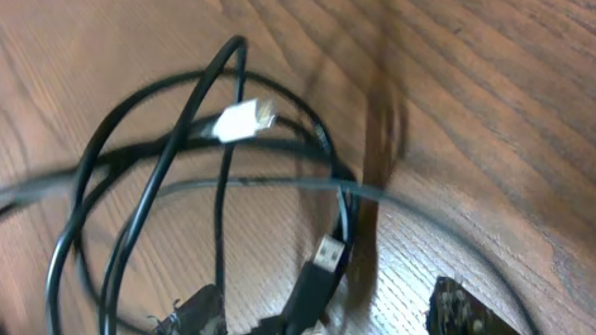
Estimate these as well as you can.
(1) Report the point-to-point distance between the spot at (401, 190) and the spot at (380, 94). (in millimetres)
Solution: 50
(2) What's the camera's distance to the spot at (217, 305) in millimetres?
Solution: 93
(3) How much distance separates the camera from the spot at (27, 271) in millimetres?
Solution: 393
(4) what is distance of the spot at (401, 190) to the camera
(in millimetres)
Solution: 193
(5) Measure how much further back the spot at (10, 274) is relative to the spot at (395, 81). (in millimetres)
Solution: 210
(6) How far does the camera sit from the spot at (17, 22) in millimetres?
Solution: 472
(7) How far away from the viewer does the spot at (380, 94) sit in millimetres?
Solution: 206
(8) Measure the straight-line distance from the spot at (217, 305) to the spot at (395, 81). (in millimetres)
Solution: 147
